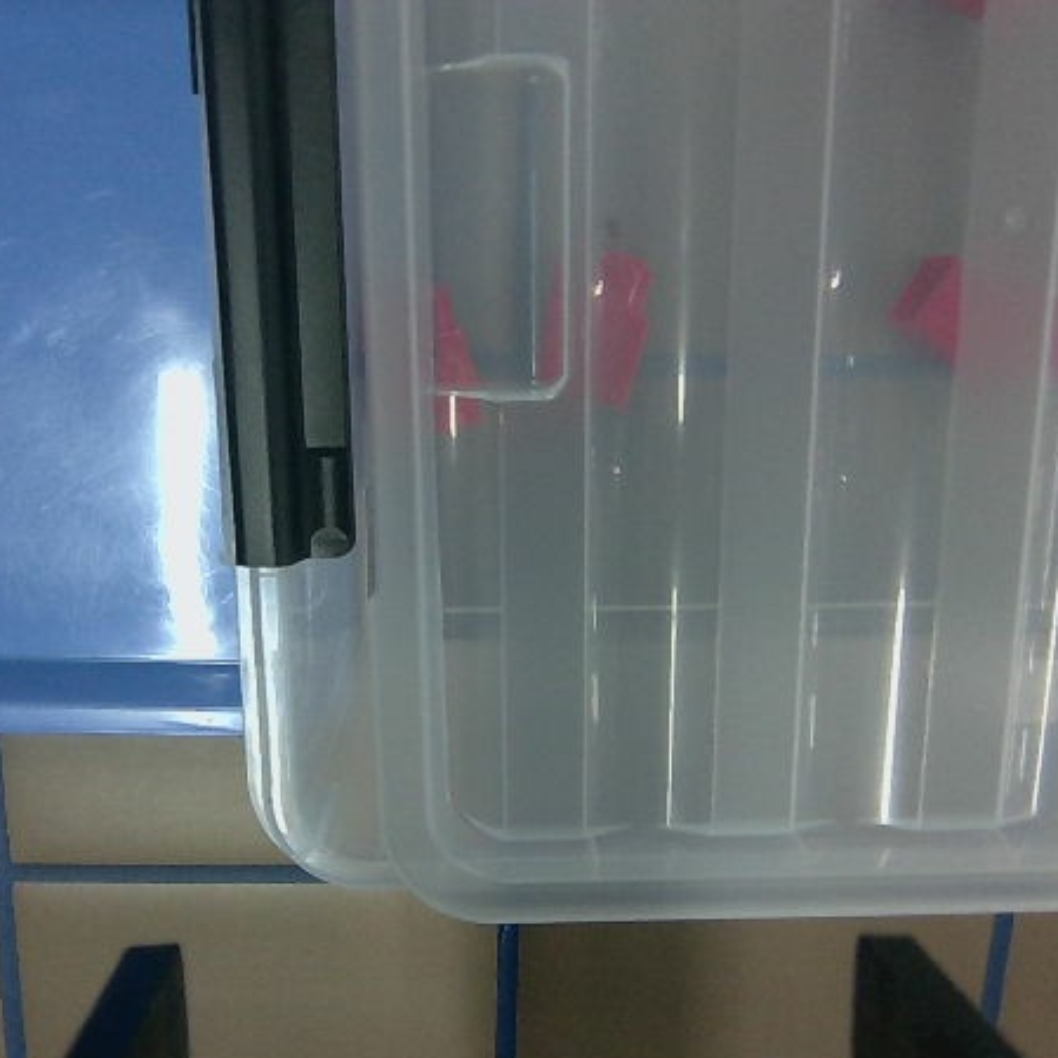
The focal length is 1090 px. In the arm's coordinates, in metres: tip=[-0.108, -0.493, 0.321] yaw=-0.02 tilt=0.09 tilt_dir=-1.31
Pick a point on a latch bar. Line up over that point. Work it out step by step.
Latch bar: pixel (276, 281)
Where the gripper would land: (442, 555)
Offset right in the picture ~ -0.046 m
Offset up in the picture ~ 0.105 m
Picture right, in the arm's axes = (cos(yaw), sin(yaw)) = (cos(-0.02), sin(-0.02)) = (1.000, -0.020)
Picture up, in the arm's axes = (-sin(yaw), cos(yaw)) = (0.020, 1.000)
Move = offset right * picture right + offset up * picture up = -0.046 * (1.000, -0.020) + 0.105 * (0.020, 1.000) = (-0.044, 0.106) m
New position = tip + move = (-0.108, -0.493) + (-0.044, 0.106) = (-0.152, -0.387) m
Distance to move = sqrt((-0.044)**2 + 0.106**2) = 0.115 m
Lined up already (within 0.02 m)? 0.115 >= 0.02, so no
